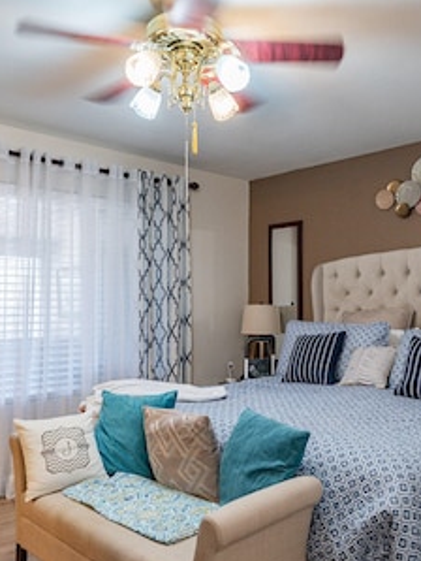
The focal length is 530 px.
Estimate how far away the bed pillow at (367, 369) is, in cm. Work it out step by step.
Endpoints: (338, 383), (395, 348)
Actual size ≈ 41.9 cm
Apparent size = √((395 - 338)² + (383 - 348)²) = 67 px
Distance from the camera = focal length × actual size / apparent size = 530 × 41.9 / 67 = 331.4 cm
